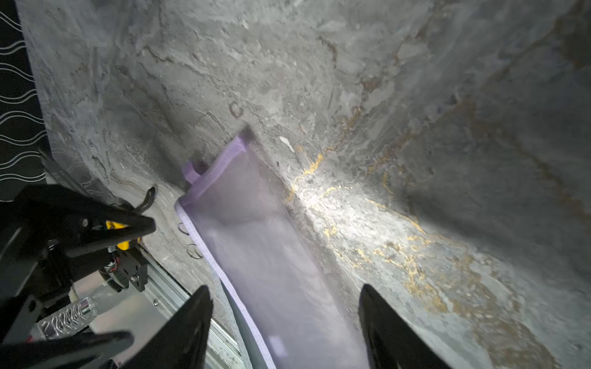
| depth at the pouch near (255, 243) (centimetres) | 19 |
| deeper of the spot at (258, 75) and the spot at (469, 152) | spot at (258, 75) |
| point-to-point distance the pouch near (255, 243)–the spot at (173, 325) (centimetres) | 12 |
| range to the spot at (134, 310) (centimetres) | 40 |
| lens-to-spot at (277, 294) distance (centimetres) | 19 |
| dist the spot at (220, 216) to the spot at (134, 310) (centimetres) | 37 |
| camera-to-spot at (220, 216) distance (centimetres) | 20 |
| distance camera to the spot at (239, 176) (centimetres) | 18 |
